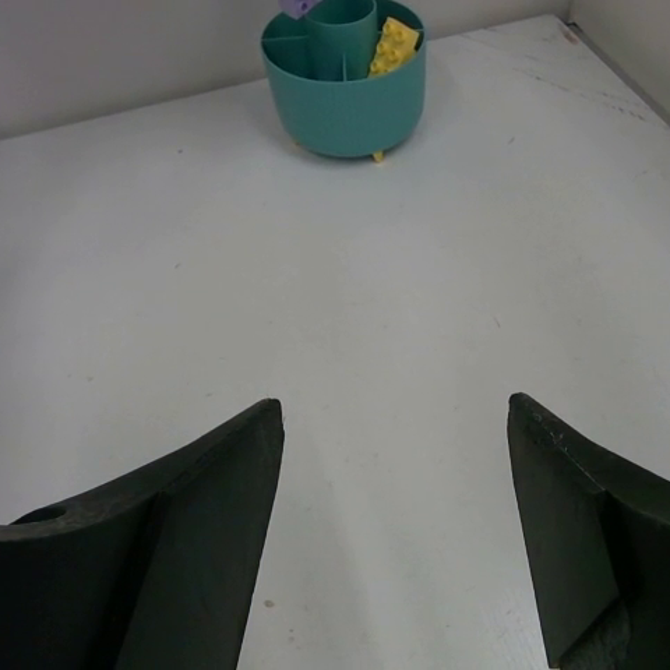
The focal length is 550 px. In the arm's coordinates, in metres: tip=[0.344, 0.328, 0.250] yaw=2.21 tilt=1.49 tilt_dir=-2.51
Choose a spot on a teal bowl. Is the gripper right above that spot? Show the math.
Teal bowl: at (353, 117)
Where the gripper would land: (401, 586)
Error right in the picture ≈ -0.043 m
Error up in the picture ≈ 0.368 m
Picture right, in the arm's axes = (cos(yaw), sin(yaw)) = (cos(2.21), sin(2.21)) = (-0.597, 0.803)
Picture up, in the arm's axes = (-sin(yaw), cos(yaw)) = (-0.803, -0.597)
Move = error right × picture right + error up × picture up = -0.043 × (-0.597, 0.803) + 0.368 × (-0.803, -0.597) = (-0.270, -0.254) m
Target = tip + move = (0.344, 0.328) + (-0.270, -0.254) = (0.074, 0.074) m
Length of the move = √((-0.270)² + (-0.254)²) = 0.371 m
Lined up (within 0.02 m)? 0.371 ≥ 0.02, so no
